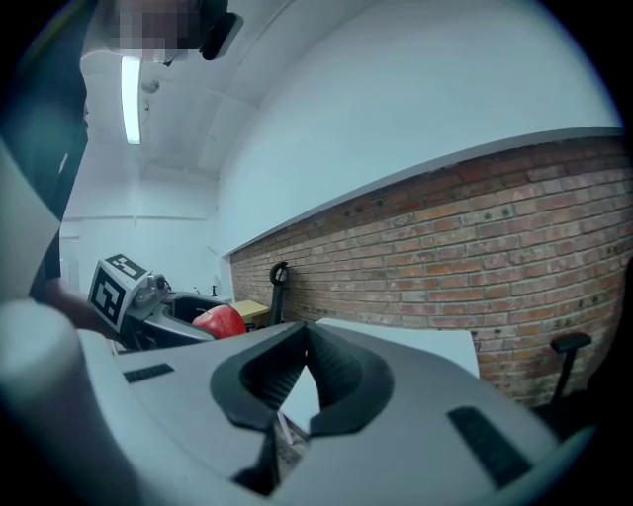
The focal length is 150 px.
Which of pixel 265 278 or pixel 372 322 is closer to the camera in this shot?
pixel 372 322

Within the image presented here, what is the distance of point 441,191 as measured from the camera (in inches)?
19.78

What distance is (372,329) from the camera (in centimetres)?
66.7

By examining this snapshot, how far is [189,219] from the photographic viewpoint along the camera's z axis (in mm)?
2038

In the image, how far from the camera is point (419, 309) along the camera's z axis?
565mm

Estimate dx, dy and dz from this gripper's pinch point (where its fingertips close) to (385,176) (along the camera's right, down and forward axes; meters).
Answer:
(0.284, -0.361, 0.435)

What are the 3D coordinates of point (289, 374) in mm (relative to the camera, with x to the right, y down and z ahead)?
(-18, 80, 81)

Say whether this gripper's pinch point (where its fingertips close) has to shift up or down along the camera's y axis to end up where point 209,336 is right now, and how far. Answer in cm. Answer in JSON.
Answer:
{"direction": "down", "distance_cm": 4.7}

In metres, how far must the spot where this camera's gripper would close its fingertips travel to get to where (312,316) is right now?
0.994

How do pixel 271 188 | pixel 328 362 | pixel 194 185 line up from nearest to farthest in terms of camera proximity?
pixel 328 362 < pixel 271 188 < pixel 194 185

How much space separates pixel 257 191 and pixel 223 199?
1339 millimetres

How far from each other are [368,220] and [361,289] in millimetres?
361

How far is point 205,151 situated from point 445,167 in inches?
121.87

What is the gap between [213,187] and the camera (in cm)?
237.5

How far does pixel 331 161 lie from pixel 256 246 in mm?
1216

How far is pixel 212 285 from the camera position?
212.0 centimetres

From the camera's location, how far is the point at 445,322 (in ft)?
1.586

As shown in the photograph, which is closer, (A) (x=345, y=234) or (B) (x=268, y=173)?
(A) (x=345, y=234)

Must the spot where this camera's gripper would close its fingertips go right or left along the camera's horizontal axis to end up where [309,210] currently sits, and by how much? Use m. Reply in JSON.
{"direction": "left", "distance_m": 0.041}

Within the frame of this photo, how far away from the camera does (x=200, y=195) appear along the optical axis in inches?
86.74

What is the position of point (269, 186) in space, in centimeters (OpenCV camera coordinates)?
(-38.7, -53.1, 112.3)

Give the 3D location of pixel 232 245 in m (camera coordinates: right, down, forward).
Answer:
(-1.059, -0.077, 1.732)

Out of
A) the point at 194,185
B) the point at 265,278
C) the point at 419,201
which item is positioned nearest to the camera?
the point at 419,201

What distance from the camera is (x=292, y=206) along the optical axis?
3.058 feet

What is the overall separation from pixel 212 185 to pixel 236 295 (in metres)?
2.097

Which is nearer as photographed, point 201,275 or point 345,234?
point 345,234

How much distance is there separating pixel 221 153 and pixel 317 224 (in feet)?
8.140
